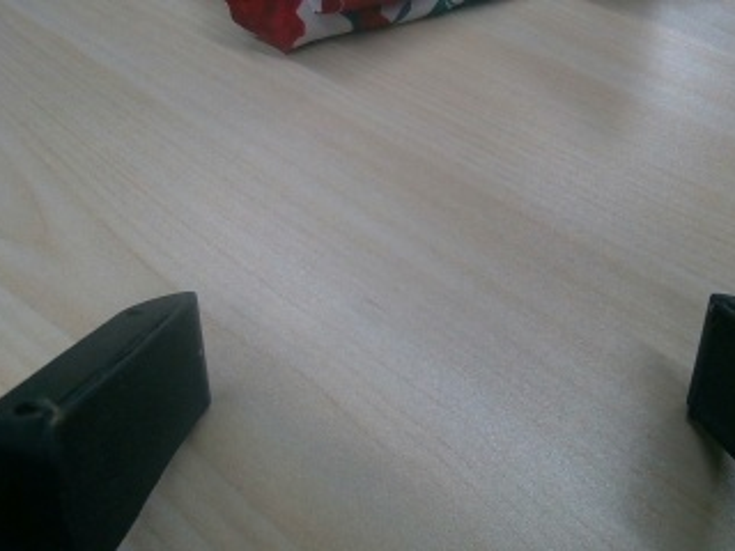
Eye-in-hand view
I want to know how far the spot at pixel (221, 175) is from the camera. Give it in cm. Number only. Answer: 12.7
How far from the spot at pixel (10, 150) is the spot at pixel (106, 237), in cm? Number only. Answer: 4.4
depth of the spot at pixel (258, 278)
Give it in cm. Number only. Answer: 11.1
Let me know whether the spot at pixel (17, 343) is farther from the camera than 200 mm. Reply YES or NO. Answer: NO
